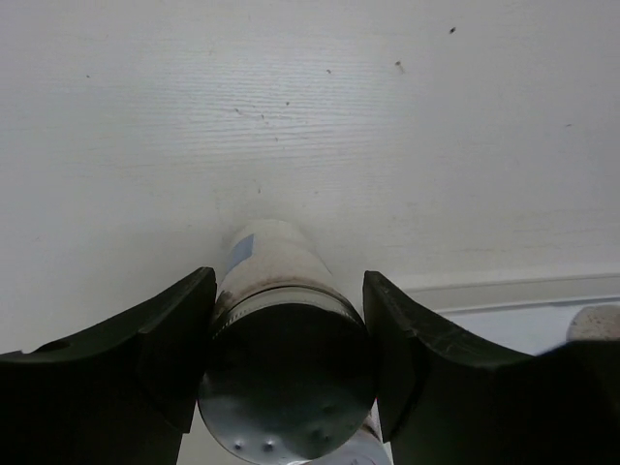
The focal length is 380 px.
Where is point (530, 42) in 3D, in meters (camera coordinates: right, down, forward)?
(0.178, -0.152, 0.295)

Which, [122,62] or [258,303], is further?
[122,62]

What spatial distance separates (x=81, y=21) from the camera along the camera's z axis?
25.7 cm

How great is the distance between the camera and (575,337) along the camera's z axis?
32.5cm

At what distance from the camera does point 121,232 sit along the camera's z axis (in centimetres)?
28.2

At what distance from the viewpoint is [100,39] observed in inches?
10.22

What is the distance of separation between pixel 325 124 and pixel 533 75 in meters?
0.17

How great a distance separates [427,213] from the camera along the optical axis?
0.31 meters

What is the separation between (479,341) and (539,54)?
1.023 feet

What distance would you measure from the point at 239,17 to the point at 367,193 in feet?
0.52

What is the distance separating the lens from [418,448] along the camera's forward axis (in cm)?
8.1

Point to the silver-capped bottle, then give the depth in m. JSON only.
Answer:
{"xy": [287, 383], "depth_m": 0.113}

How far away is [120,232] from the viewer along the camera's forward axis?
282 mm

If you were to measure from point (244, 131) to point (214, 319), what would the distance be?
18.8 centimetres

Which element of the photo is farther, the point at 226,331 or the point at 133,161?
the point at 133,161

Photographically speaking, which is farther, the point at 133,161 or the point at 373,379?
the point at 133,161

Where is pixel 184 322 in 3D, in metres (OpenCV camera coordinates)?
(-0.035, 0.026, 0.113)

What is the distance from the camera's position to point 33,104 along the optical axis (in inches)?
10.29
